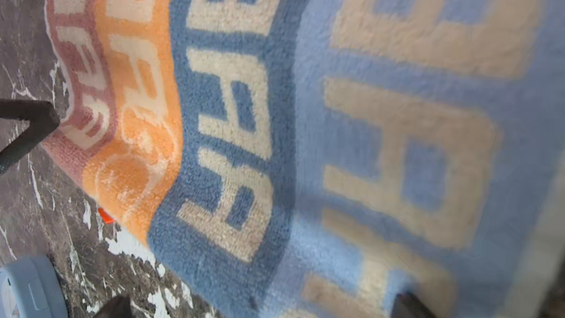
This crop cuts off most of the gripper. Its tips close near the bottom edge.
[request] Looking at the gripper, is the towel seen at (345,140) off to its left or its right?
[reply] Pretty sure it's right.
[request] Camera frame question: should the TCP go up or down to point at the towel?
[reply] Shift up.
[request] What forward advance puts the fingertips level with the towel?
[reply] 2.0 cm or so.
